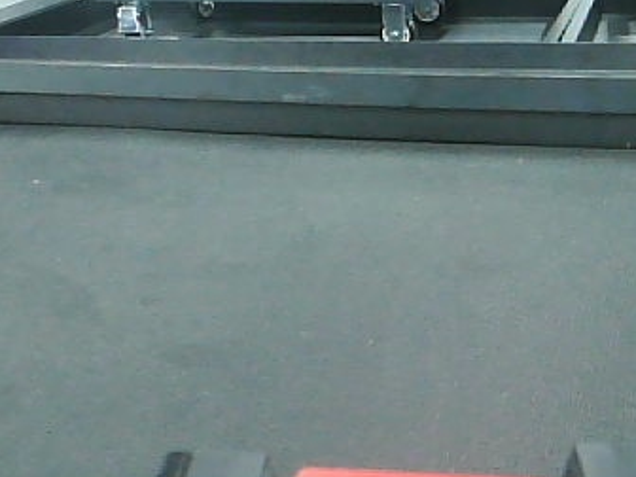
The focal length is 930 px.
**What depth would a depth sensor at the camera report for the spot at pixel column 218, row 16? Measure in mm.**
About 1941 mm

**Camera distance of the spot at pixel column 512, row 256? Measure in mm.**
About 773 mm

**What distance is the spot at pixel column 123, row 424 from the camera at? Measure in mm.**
About 617 mm

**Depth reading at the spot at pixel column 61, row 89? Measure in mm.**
About 1170 mm

